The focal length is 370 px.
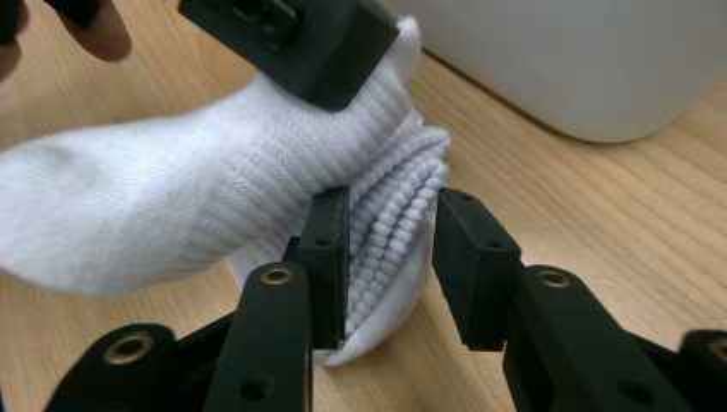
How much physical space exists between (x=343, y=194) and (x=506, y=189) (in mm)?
72

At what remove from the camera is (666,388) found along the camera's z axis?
4.5cm

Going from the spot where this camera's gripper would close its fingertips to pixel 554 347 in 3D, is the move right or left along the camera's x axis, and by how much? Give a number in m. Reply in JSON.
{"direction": "right", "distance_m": 0.019}

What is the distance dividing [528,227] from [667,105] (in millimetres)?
61

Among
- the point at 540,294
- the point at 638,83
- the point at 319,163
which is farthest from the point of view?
the point at 638,83

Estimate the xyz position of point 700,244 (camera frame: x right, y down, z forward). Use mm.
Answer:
(110, 13, 121)

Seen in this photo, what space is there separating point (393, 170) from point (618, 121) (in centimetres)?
8.7

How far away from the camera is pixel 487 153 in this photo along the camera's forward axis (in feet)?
0.49

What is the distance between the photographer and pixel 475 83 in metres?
0.17

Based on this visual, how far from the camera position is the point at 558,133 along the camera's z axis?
14.8cm

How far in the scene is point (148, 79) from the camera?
196 millimetres

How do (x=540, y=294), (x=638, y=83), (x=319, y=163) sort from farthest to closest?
(x=638, y=83) → (x=319, y=163) → (x=540, y=294)

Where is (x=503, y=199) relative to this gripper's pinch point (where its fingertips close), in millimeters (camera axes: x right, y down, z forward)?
(43, -9, 26)

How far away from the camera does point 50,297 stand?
14.1 cm

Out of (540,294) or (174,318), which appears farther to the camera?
(174,318)

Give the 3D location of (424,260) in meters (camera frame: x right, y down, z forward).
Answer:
(0.017, 0.015, 0.102)

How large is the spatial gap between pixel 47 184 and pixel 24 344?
100 mm

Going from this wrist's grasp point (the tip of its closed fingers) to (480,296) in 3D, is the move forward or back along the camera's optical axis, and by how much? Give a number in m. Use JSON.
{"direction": "back", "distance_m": 0.040}

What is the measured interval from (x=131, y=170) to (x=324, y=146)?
42 mm

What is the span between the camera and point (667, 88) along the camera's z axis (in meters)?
0.12

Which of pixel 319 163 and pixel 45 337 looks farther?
pixel 45 337

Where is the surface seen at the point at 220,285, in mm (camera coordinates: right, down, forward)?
(-52, 29, 135)

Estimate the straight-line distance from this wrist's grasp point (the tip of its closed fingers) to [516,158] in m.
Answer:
0.07

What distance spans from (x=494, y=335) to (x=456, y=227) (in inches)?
0.91

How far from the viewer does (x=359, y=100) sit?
9.2 centimetres

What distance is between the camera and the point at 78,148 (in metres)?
0.08

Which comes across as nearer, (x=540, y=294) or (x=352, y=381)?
(x=540, y=294)
